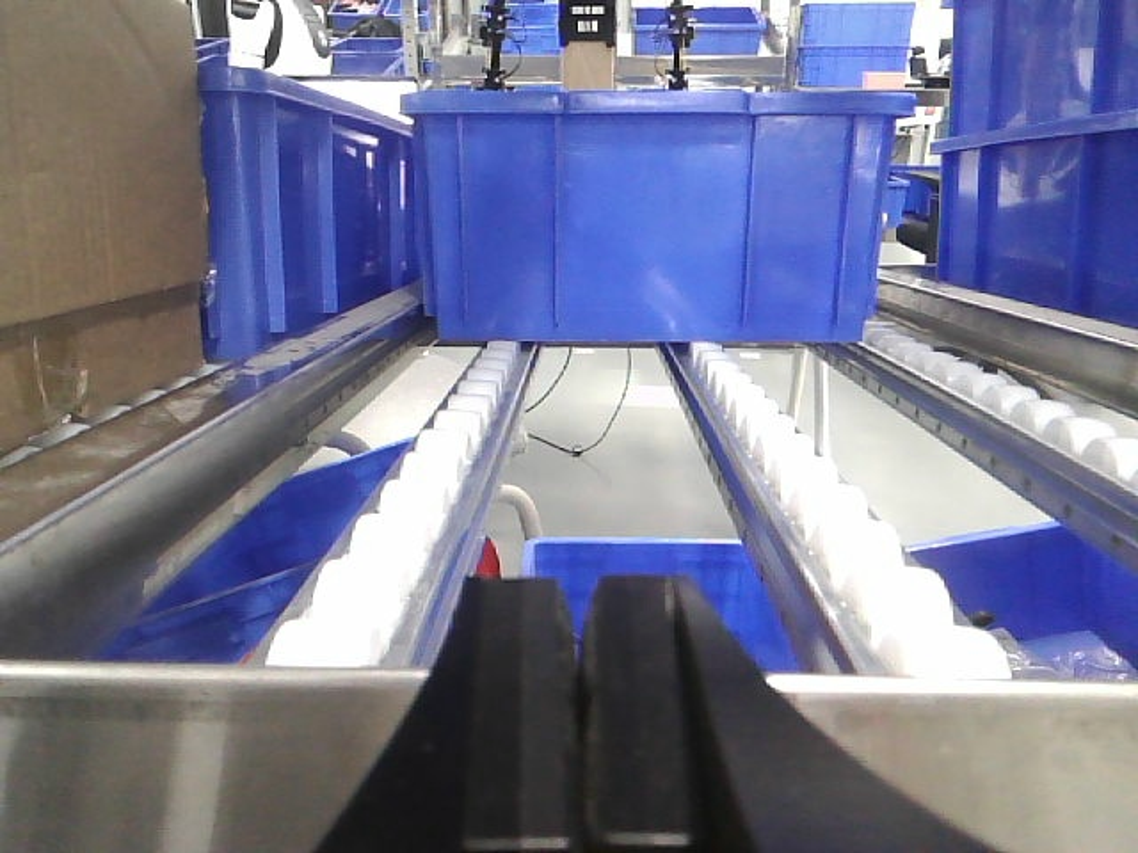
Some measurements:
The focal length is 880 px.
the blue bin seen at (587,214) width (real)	17.4 centimeters.
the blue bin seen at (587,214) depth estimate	62.3 centimeters.
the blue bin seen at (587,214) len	33.2 centimeters.
